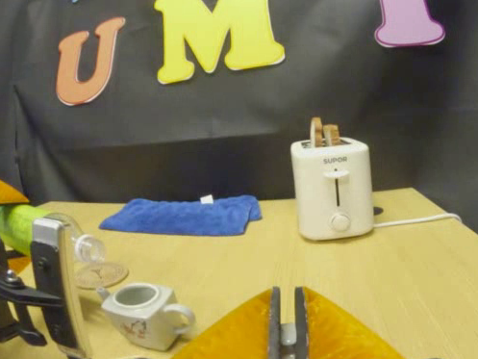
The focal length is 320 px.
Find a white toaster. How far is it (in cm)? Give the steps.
Position in the image: (333, 190)
Endpoints: (295, 191), (371, 185)
Size in the image = √((371 - 295)² + (191 - 185)²) = 76 px
Actual size ≈ 12.0 cm
Distance from the camera = focal length · actual size / size in the image = 320 · 12.0 / 76 = 50.5 cm
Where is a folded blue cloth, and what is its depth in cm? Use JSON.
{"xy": [184, 217], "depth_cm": 65.1}
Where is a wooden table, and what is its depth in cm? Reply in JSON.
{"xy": [443, 300], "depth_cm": 27.8}
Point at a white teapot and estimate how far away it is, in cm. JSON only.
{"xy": [140, 310], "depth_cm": 22.7}
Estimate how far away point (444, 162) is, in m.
0.67
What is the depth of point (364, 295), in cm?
32.1
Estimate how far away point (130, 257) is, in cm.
47.4
